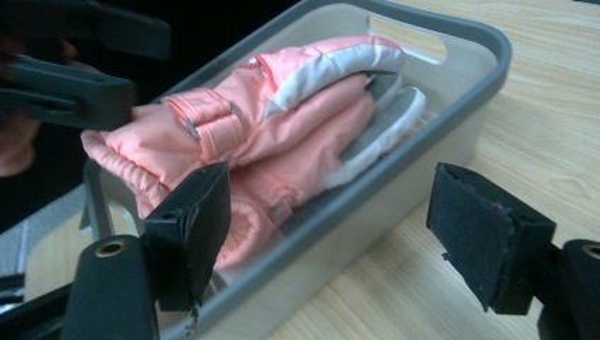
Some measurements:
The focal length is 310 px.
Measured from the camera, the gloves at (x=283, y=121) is 0.17 metres away.
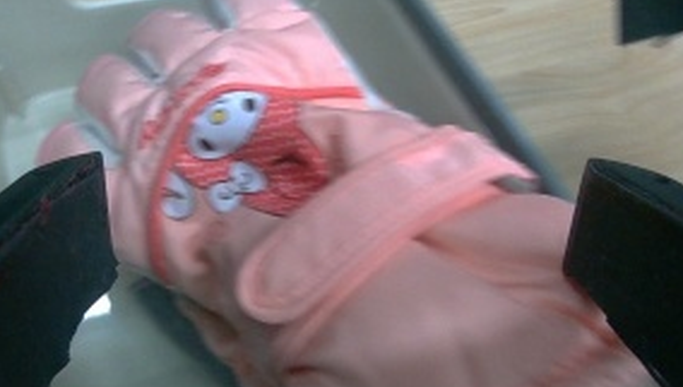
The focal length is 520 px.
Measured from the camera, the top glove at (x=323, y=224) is 0.12 metres away.
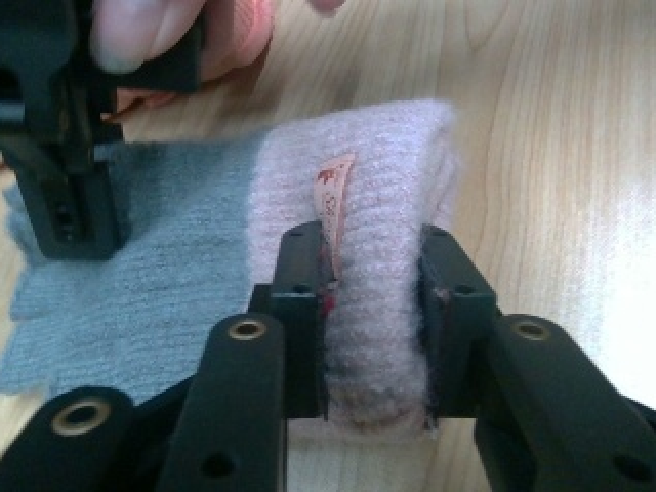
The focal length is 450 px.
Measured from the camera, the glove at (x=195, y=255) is 0.13 metres away.
